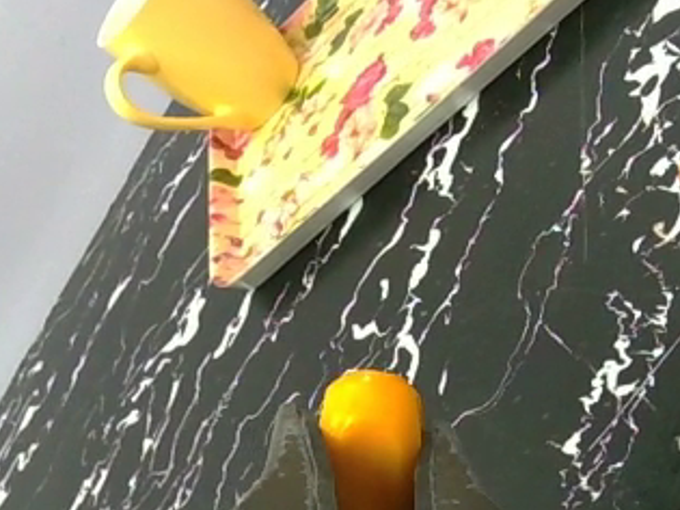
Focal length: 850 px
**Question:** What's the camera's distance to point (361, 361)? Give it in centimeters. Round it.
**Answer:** 35 centimeters.

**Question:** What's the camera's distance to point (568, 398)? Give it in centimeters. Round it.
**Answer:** 26 centimeters.

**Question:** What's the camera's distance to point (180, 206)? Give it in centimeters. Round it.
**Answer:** 60 centimeters.

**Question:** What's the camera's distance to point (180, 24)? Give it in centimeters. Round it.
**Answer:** 50 centimeters.

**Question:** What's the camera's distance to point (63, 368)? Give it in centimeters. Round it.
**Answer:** 60 centimeters.

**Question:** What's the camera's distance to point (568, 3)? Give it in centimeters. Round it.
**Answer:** 37 centimeters.

